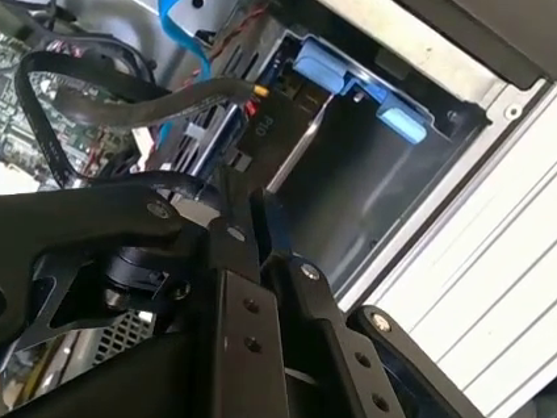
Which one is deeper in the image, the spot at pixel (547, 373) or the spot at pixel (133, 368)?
the spot at pixel (547, 373)

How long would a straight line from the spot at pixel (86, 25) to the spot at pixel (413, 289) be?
285 millimetres

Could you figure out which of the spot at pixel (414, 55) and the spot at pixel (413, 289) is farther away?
the spot at pixel (413, 289)

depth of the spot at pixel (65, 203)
95 millimetres

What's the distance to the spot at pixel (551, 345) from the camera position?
428 millimetres

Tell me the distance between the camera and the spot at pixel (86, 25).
285 millimetres

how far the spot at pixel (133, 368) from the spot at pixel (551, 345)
431 millimetres

